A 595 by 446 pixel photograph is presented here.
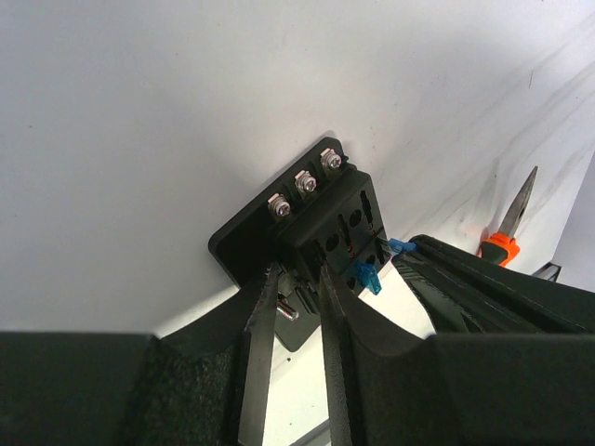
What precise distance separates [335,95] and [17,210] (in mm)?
114

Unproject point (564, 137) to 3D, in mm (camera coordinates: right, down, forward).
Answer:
(284, -93, 383)

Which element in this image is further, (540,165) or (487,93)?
(540,165)

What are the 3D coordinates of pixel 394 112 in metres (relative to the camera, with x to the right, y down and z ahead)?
(0.047, -0.055, 0.177)

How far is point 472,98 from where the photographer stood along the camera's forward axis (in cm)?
22.2

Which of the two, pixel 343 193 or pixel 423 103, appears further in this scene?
pixel 423 103

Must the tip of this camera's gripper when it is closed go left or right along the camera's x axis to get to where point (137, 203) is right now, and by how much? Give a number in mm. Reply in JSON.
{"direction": "left", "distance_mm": 42}

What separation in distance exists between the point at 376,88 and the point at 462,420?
152 millimetres

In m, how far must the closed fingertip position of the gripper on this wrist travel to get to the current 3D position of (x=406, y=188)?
0.097

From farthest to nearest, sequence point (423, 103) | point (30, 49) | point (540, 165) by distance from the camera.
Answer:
point (540, 165) → point (423, 103) → point (30, 49)

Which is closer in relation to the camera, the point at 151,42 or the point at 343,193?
the point at 151,42

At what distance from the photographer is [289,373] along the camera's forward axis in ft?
0.643

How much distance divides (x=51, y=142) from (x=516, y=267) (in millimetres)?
492

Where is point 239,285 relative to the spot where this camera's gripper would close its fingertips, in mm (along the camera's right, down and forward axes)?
(-13, 2, -32)

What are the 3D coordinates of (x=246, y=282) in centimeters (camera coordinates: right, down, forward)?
(-1.7, 1.9, 12.2)

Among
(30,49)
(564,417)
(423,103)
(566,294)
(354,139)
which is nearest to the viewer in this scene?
(564,417)

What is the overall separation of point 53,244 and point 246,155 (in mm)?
65

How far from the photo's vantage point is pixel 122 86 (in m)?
0.097

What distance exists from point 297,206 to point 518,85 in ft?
0.711

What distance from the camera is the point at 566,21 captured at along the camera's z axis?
0.918 feet

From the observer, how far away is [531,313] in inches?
4.91

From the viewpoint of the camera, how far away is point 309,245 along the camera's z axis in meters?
0.140

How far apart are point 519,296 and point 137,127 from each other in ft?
0.452

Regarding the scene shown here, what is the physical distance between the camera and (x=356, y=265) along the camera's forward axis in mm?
166

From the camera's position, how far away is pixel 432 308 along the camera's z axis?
16.5cm

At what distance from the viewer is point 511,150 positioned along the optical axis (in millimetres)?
294

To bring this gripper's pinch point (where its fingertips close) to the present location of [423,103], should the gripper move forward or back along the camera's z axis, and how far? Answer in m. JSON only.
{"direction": "forward", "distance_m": 0.040}
